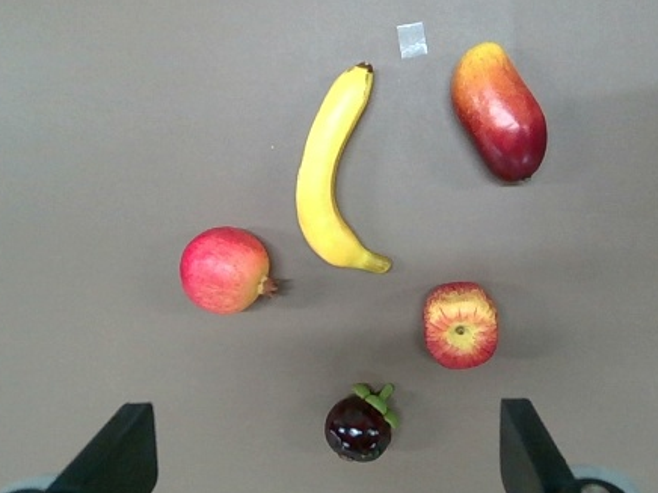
### the banana at pixel column 328, row 235 less than 100 mm from the end effector fingertips
Yes or no?
no

### the red-yellow fruit at pixel column 503, row 118 less than 210 mm from the end effector fingertips
Yes or no?
no

